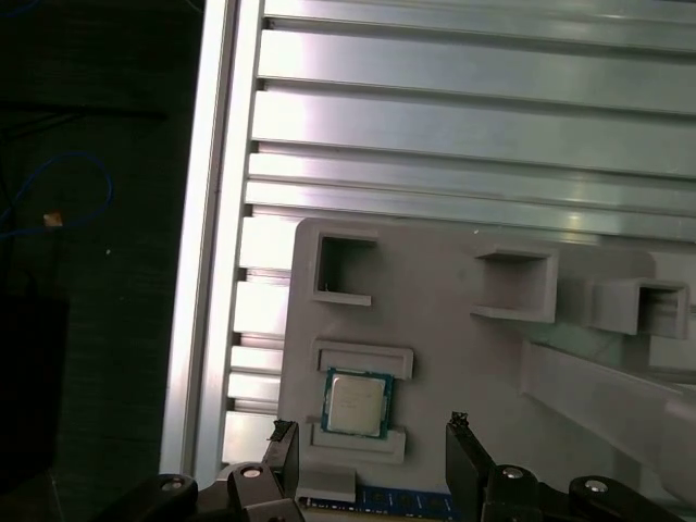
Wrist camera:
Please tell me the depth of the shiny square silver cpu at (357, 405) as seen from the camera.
0.240 metres
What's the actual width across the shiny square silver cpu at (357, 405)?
0.037 metres
